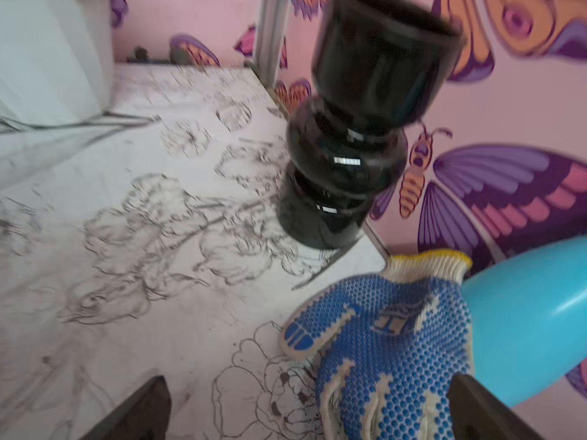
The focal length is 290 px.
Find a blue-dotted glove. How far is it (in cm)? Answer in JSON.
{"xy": [388, 323], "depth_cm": 22.1}
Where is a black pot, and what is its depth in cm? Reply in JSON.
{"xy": [388, 51], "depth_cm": 16.1}
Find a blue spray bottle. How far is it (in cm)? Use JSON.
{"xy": [551, 300], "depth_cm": 17.8}
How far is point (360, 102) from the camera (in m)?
0.18
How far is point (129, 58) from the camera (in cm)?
41.1
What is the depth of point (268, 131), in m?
0.38
